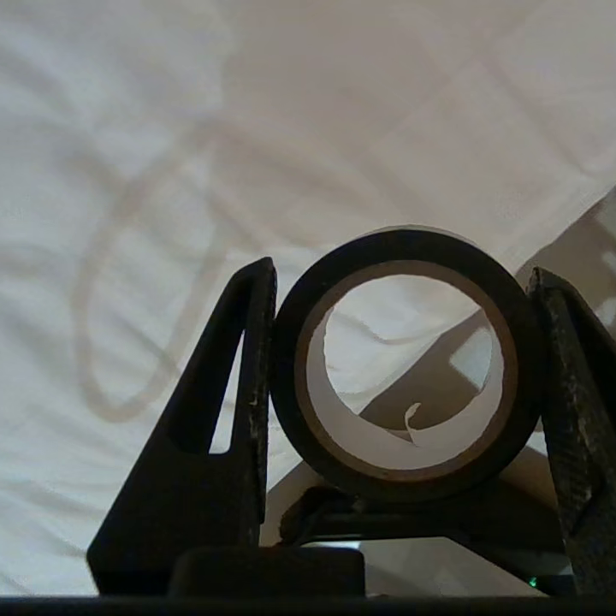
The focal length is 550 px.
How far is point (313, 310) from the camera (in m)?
0.092
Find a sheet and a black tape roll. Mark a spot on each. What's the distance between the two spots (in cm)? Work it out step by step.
Sheet: at (77, 151), depth ≈ 18.4 cm
Black tape roll: at (400, 251), depth ≈ 8.9 cm
Offset across the image ≈ 11.1 cm
Depth offset = 18.4 − 8.9 = 9.5 cm
Distance = √(offset across the image² + depth offset²) = √(11.1² + 9.5²) = 14.6 cm
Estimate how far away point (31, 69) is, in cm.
18.0
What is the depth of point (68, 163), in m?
0.185
